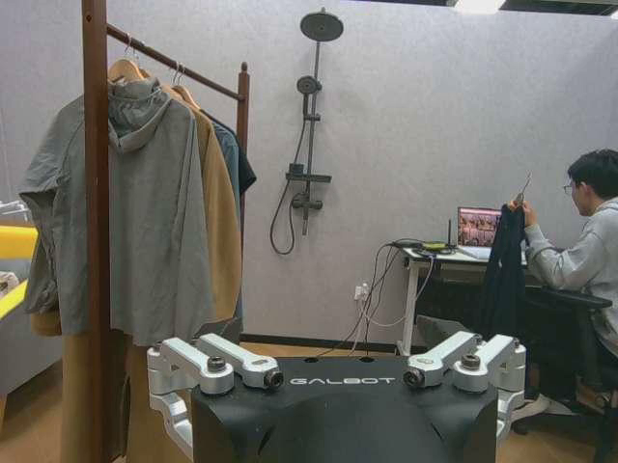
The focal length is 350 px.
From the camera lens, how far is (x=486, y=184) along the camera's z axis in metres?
2.241

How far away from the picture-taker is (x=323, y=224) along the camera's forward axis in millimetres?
2275

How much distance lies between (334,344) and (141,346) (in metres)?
1.575

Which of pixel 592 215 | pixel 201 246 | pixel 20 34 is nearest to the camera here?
pixel 201 246

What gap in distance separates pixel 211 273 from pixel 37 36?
87.12 inches

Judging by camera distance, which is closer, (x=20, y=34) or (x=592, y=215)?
(x=592, y=215)

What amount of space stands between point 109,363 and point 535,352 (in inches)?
66.39

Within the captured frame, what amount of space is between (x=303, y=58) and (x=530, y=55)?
1410 mm

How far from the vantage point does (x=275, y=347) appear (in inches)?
91.14

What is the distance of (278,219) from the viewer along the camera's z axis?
2.272 metres

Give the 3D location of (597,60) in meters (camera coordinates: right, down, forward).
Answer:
(1.823, -1.050, 2.150)

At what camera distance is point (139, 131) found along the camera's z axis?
86.6 centimetres

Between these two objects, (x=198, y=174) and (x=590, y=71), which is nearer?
(x=198, y=174)

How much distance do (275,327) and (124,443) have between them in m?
1.351

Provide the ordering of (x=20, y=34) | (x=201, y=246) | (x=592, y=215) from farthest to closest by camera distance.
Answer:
1. (x=20, y=34)
2. (x=592, y=215)
3. (x=201, y=246)

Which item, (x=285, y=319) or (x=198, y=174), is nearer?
(x=198, y=174)

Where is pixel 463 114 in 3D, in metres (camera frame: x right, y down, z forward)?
(1.016, -0.727, 2.192)

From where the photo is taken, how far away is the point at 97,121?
0.846 meters

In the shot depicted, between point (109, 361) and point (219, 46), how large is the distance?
191.7cm

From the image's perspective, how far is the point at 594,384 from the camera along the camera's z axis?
4.220 ft

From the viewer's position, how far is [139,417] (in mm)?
1017

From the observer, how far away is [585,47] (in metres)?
2.142

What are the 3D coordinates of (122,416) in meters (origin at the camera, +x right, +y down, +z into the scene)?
(-0.548, 0.568, 1.050)
